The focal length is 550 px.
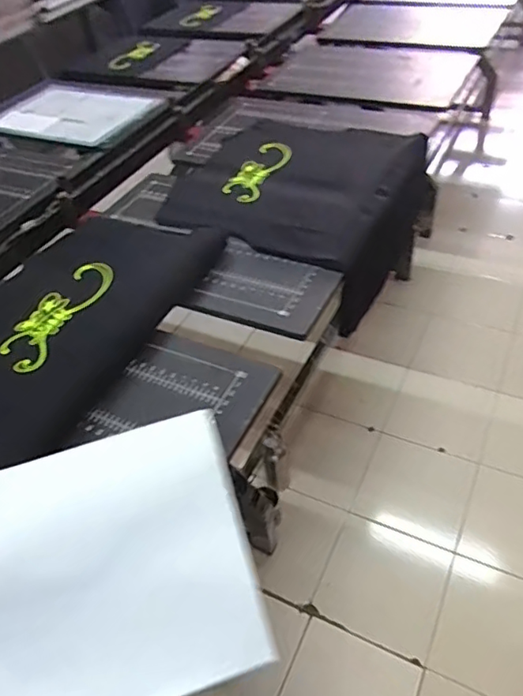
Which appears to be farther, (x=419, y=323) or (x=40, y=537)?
(x=419, y=323)

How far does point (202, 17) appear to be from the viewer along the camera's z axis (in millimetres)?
2491

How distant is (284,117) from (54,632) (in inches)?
59.08

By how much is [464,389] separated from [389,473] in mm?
458

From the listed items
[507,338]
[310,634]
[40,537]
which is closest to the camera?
[40,537]

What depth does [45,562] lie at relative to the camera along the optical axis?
2.066 ft

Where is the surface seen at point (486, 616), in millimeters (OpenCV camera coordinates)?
(591, 708, 1448)

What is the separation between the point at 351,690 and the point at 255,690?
240 millimetres

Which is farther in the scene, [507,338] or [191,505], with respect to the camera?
[507,338]

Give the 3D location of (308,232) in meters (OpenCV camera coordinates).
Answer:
(0.100, -0.246, 1.171)

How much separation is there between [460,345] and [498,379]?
185 millimetres

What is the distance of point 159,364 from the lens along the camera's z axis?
0.915 metres

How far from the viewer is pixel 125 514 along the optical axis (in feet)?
2.172

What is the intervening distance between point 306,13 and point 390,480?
1946mm

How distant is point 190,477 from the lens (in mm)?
679

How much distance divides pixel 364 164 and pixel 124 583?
106.2 centimetres

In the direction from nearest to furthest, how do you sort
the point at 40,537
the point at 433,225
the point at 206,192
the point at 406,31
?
1. the point at 40,537
2. the point at 206,192
3. the point at 406,31
4. the point at 433,225

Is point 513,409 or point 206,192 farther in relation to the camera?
point 513,409

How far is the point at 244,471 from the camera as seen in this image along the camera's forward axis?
1713 millimetres

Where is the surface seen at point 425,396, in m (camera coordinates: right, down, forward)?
(0.599, 0.177, 2.011)

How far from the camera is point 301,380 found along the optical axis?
1.917 meters

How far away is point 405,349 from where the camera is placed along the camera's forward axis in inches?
86.04

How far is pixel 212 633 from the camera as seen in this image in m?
0.609
